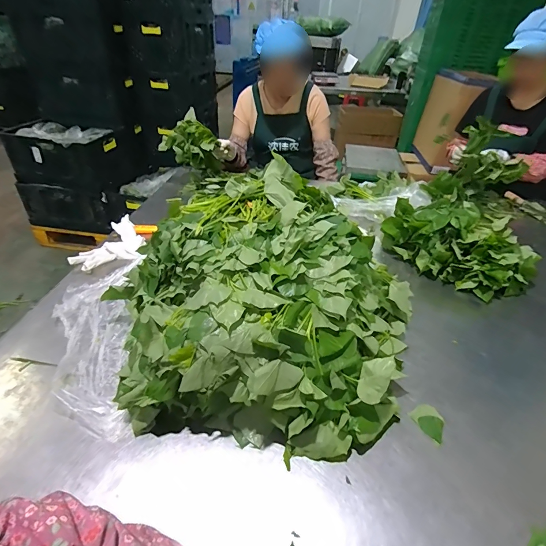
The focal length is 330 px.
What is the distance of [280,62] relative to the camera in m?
1.349

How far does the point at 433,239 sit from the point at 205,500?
0.776 m

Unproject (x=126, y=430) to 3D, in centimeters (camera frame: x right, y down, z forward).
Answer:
(-23.0, 24.7, 52.4)

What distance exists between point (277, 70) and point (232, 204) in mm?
986

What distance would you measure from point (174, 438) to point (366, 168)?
207.6 cm

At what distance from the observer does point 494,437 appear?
530 mm

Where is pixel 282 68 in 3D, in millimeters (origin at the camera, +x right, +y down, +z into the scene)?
(39, -834, 1366)

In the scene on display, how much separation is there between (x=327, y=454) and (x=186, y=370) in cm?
24.2

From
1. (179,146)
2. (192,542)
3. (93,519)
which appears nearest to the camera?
(93,519)

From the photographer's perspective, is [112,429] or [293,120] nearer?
[112,429]

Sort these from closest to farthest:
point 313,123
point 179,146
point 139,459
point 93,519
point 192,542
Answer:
point 93,519 < point 192,542 < point 139,459 < point 179,146 < point 313,123

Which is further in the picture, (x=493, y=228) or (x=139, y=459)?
(x=493, y=228)

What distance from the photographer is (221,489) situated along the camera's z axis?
477 mm

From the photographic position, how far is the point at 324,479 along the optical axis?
48.6cm

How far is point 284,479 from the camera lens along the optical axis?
19.04 inches

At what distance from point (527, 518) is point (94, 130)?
7.219 feet

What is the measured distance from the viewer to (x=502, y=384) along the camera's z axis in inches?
25.10

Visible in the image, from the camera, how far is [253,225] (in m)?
0.626

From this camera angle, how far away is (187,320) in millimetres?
521

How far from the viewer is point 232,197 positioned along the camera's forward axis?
692 millimetres

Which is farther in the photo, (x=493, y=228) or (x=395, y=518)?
(x=493, y=228)

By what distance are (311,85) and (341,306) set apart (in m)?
1.250

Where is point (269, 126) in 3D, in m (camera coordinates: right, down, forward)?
(-0.015, -0.673, 1.531)
